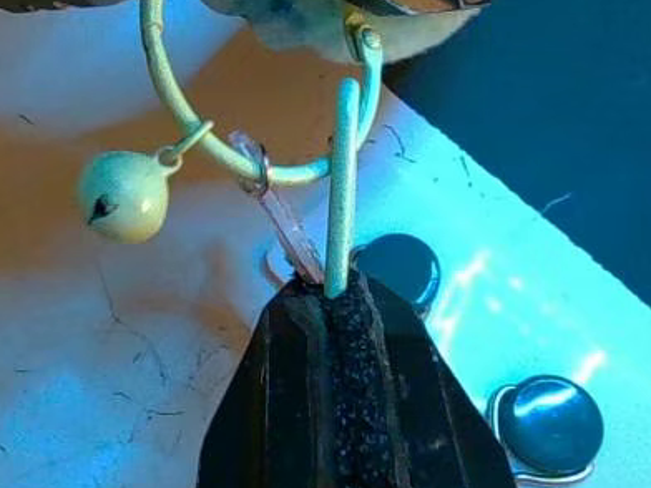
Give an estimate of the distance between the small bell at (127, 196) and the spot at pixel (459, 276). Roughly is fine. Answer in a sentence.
Going straight from the small bell at (127, 196) to the spot at pixel (459, 276) covers 8 centimeters.
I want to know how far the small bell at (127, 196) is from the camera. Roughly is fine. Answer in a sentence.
From the viewpoint of this photo, the small bell at (127, 196) is 9 centimeters away.
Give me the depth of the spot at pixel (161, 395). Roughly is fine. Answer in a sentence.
From where the picture was taken, the spot at pixel (161, 395) is about 14 centimeters away.
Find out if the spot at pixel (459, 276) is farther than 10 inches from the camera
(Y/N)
N
